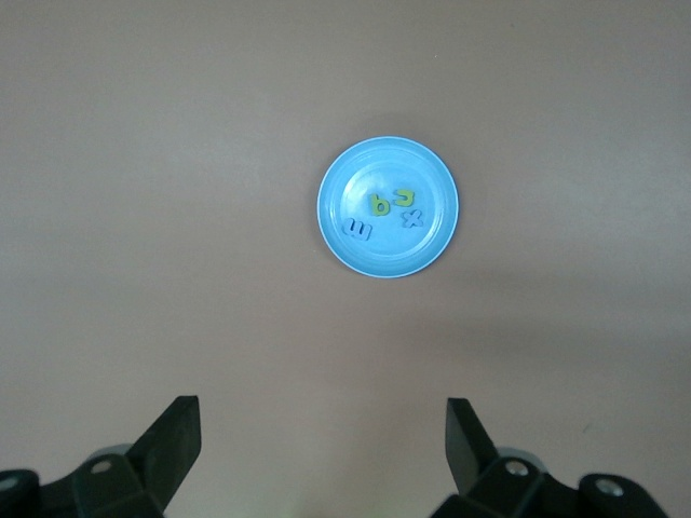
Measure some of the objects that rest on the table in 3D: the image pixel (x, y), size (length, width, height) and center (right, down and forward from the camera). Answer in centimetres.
blue plastic plate: [388, 206]; [19.5, 19.4, 1.7]; [6.0, -7.4, 60.8] cm

